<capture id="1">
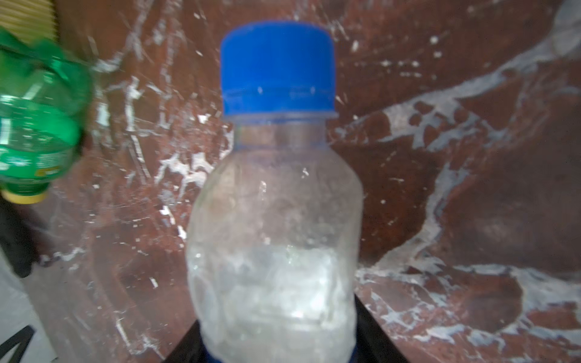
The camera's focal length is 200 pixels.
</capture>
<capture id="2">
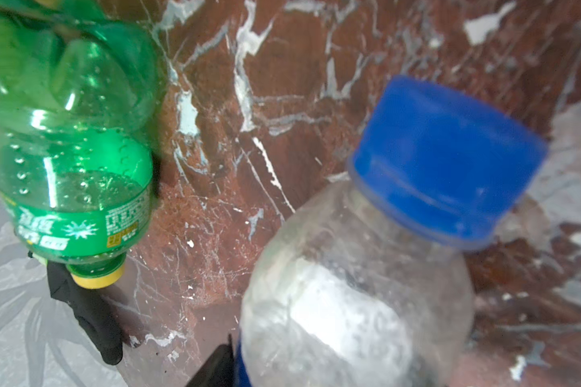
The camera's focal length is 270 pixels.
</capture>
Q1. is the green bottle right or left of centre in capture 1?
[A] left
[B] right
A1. A

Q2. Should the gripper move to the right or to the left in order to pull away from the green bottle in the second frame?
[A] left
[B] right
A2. B

